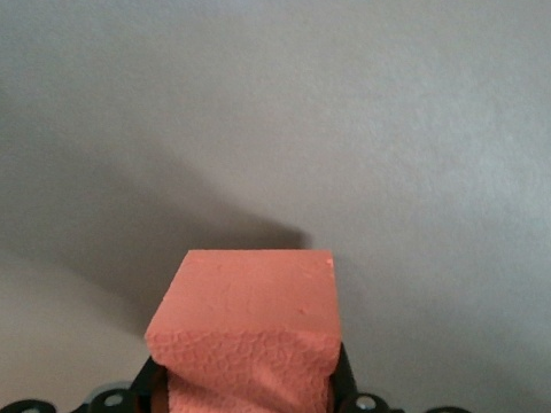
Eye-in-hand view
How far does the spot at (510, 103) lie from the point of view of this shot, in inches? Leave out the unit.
7.2
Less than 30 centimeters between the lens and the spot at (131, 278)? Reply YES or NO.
YES.
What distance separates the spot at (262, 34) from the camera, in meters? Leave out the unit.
0.175
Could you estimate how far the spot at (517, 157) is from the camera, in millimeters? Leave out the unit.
188
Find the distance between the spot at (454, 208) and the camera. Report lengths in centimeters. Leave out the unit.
19.4
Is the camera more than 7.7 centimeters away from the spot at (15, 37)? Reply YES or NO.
YES.
